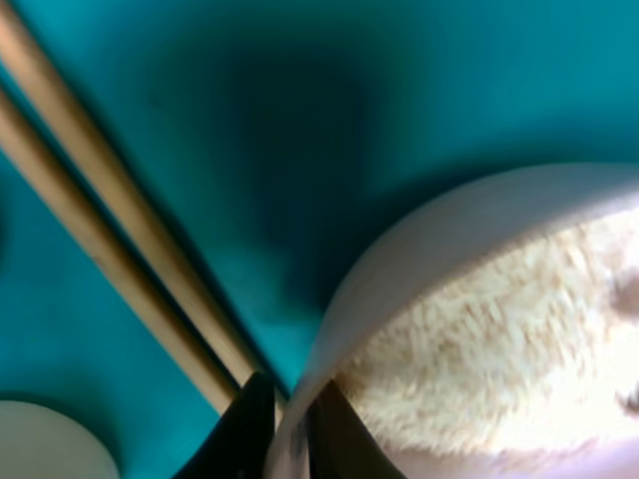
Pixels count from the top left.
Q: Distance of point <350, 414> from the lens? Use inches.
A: roughly 2.9 inches
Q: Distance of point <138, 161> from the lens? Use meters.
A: roughly 0.093 meters
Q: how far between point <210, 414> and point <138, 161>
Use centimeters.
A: roughly 7.4 centimeters
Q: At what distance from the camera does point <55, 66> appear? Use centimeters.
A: roughly 8.5 centimeters
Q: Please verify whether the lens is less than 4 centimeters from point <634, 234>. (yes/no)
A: no
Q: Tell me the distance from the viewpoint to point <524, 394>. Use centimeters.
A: roughly 10.7 centimeters
